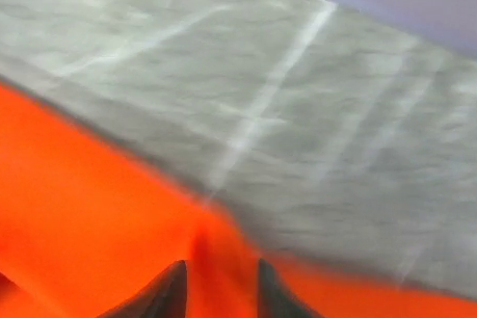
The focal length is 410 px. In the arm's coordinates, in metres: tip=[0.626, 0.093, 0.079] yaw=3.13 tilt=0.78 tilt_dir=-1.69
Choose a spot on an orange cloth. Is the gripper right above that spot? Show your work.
Orange cloth: at (31, 227)
Going straight down, the gripper lands at: (213, 246)
Offset right in the picture ≈ -0.088 m
Offset up in the picture ≈ 0.011 m
Picture right, in the arm's axes = (cos(yaw), sin(yaw)) = (cos(3.13), sin(3.13)) = (-1.000, 0.012)
Picture up, in the arm's axes = (-sin(yaw), cos(yaw)) = (-0.012, -1.000)
Move = offset right × picture right + offset up × picture up = -0.088 × (-1.000, 0.012) + 0.011 × (-0.012, -1.000) = (0.088, -0.012) m
New position = tip + move = (0.626, 0.093) + (0.088, -0.012) = (0.714, 0.081) m
Length of the move = √(0.088² + (-0.012)²) = 0.089 m
Lined up (within 0.02 m)? 0.089 ≥ 0.02, so no
